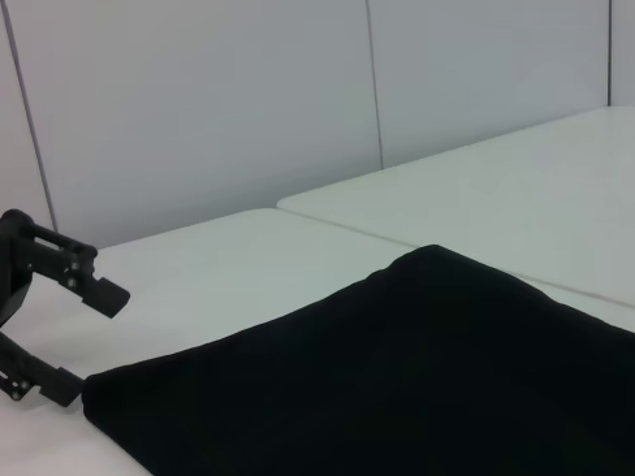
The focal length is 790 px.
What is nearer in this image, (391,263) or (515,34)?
(391,263)

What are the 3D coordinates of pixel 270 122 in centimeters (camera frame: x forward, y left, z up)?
(88.4, 5.3, 12.9)

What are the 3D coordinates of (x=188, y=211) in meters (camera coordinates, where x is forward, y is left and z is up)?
(0.860, 0.140, 0.029)

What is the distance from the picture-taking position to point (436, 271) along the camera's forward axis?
56.6 cm

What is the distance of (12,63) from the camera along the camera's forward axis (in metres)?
0.741

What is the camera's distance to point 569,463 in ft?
1.108

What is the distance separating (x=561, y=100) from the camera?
1.103 meters

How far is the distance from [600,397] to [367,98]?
612 millimetres

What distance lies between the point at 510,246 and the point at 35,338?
0.359 m

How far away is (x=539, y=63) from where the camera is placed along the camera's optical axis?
106.4cm

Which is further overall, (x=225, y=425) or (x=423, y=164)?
(x=423, y=164)

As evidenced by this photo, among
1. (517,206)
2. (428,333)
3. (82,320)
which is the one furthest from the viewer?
(517,206)

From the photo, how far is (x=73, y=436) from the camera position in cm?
42.1

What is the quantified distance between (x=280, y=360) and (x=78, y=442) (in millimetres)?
114

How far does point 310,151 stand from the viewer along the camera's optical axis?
0.919m

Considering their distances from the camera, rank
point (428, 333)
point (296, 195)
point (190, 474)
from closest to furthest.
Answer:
point (190, 474) → point (428, 333) → point (296, 195)

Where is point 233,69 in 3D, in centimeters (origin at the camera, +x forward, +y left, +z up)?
(84.8, 8.9, 18.0)

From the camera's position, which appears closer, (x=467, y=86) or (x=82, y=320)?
(x=82, y=320)

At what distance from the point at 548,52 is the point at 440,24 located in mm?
192

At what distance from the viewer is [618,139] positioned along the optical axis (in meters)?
0.951

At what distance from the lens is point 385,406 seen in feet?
1.301

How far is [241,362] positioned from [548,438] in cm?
18.1

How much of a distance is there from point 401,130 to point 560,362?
0.590 m
